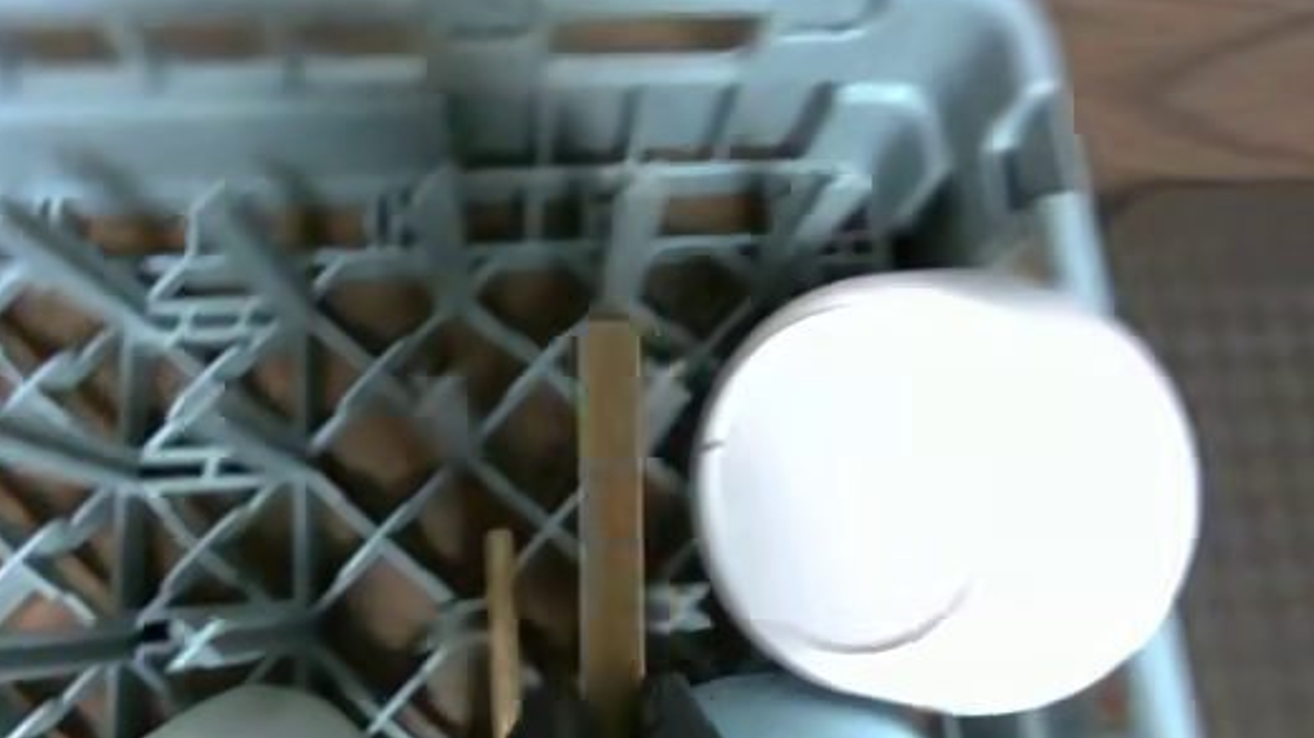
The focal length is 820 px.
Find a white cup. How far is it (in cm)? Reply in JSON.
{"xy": [951, 478], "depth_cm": 17.6}
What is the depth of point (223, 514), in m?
0.260
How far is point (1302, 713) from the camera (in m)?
0.283
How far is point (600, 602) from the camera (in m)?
0.092
